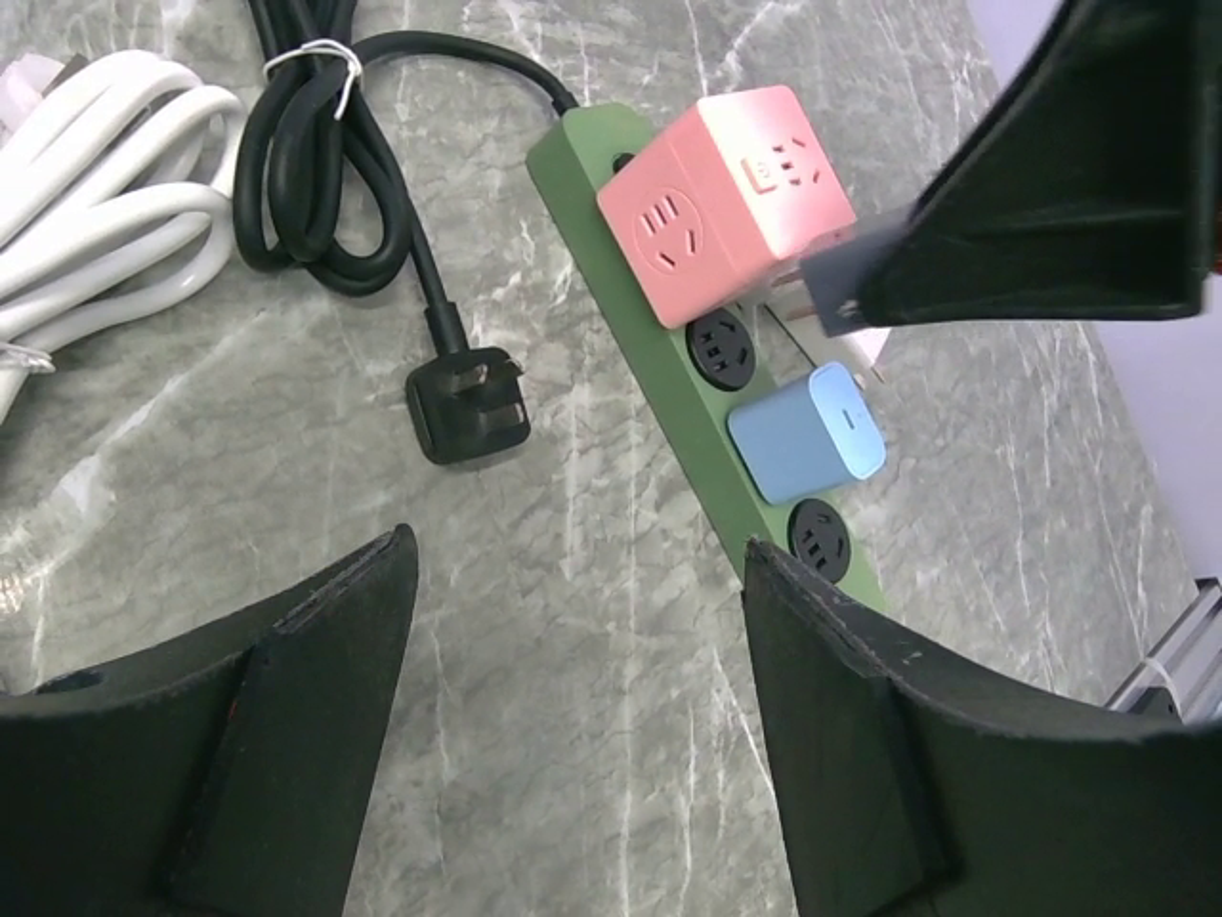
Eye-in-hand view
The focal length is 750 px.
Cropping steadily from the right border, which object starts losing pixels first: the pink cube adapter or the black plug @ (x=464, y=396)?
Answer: the pink cube adapter
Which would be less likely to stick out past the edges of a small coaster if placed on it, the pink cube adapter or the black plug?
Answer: the black plug
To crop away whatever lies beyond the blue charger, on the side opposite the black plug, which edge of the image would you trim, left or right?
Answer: right
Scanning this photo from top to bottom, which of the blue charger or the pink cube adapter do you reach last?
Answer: the blue charger
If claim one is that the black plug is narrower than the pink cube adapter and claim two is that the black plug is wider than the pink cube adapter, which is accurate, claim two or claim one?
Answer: claim one
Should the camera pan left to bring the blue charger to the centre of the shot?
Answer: no
